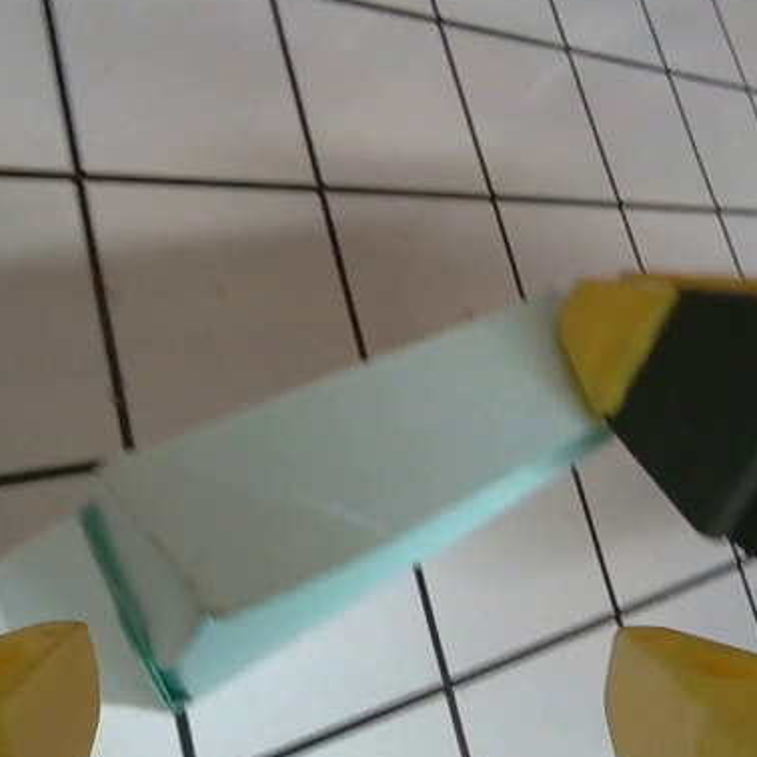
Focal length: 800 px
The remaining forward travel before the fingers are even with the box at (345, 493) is 0.056 metres.
